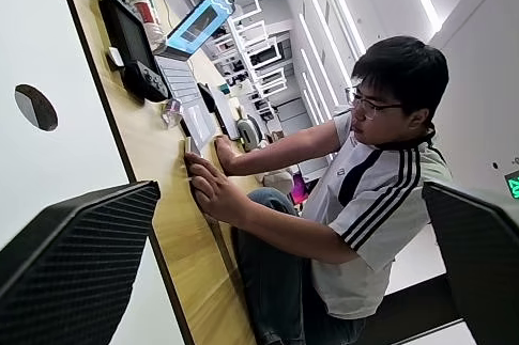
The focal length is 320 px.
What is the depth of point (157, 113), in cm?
61.3
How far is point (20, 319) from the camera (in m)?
0.052
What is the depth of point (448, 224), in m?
0.086
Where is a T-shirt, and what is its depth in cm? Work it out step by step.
Location: (367, 193)
Edge pixels: (335, 316), (393, 144)
Size in pixels = √((393 - 335)² + (316 - 144)²) = 182 px
Real size ≈ 46.0 cm
Depth = focal length · real size / size in pixels = 320 · 46.0 / 182 = 80.9 cm
